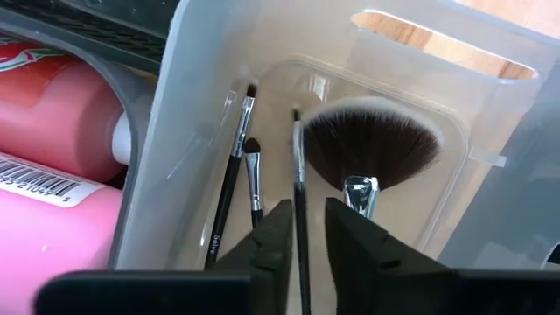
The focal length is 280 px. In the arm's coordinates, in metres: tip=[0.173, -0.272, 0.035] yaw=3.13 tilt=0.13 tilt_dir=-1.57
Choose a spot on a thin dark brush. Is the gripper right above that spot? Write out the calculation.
Thin dark brush: pixel (298, 189)
Spot straight below the gripper: (302, 179)
Offset right in the picture ≈ -0.002 m
Offset up in the picture ≈ -0.005 m
Picture right, in the arm's axes = (cos(yaw), sin(yaw)) = (cos(3.13), sin(3.13)) = (-1.000, 0.012)
Picture up, in the arm's axes = (-sin(yaw), cos(yaw)) = (-0.012, -1.000)
Move = offset right · picture right + offset up · picture up = -0.002 · (-1.000, 0.012) + (-0.005) · (-0.012, -1.000) = (0.002, 0.005) m
Goal = tip + move = (0.173, -0.272) + (0.002, 0.005) = (0.175, -0.267) m
Distance to move = √(0.002² + 0.005²) = 0.005 m
Lined up (within 0.02 m)? 0.005 < 0.02, so yes
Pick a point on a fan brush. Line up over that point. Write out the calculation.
Fan brush: pixel (372, 150)
Spot straight below the gripper: (302, 179)
Offset right in the picture ≈ 0.032 m
Offset up in the picture ≈ 0.018 m
Picture right, in the arm's axes = (cos(yaw), sin(yaw)) = (cos(3.13), sin(3.13)) = (-1.000, 0.012)
Picture up, in the arm's axes = (-sin(yaw), cos(yaw)) = (-0.012, -1.000)
Move = offset right · picture right + offset up · picture up = 0.032 · (-1.000, 0.012) + 0.018 · (-0.012, -1.000) = (-0.032, -0.018) m
Goal = tip + move = (0.173, -0.272) + (-0.032, -0.018) = (0.141, -0.290) m
Distance to move = √((-0.032)² + (-0.018)²) = 0.037 m
Lined up already (within 0.02 m)? 0.037 ≥ 0.02, so no
